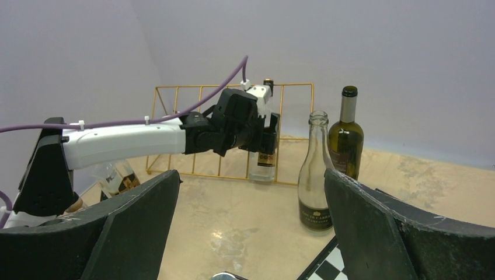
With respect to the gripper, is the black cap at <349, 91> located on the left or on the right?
Right, as far as I can tell.

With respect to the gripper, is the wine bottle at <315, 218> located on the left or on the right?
Right, as far as I can tell.

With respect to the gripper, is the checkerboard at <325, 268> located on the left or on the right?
Right, as far as I can tell.

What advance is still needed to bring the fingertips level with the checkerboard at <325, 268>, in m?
0.077 metres along the approach axis.

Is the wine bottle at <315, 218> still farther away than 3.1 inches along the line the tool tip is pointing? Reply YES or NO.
YES

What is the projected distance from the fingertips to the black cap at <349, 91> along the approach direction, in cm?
Looks like 30.8 centimetres.

